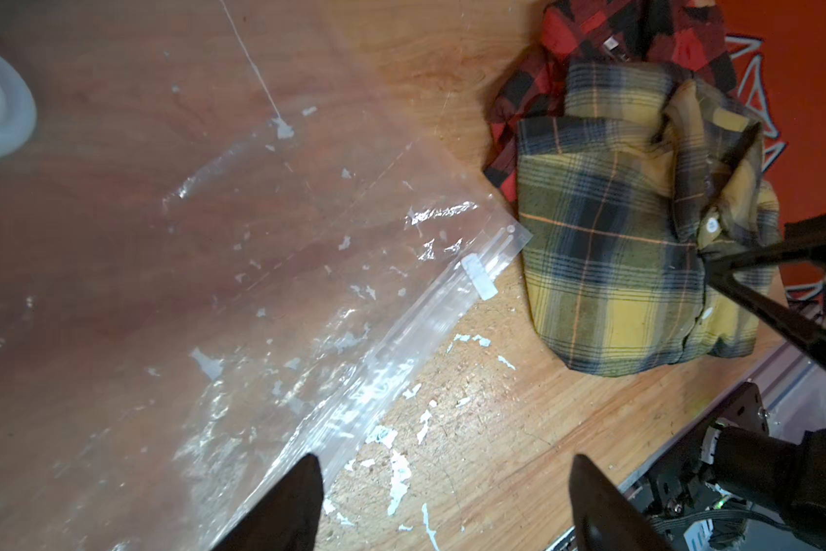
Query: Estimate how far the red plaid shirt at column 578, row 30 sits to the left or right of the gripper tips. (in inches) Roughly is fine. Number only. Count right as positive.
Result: 4
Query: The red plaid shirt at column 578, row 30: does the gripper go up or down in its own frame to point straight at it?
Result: up
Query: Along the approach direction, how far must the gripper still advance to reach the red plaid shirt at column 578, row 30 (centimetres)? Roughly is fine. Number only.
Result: 26
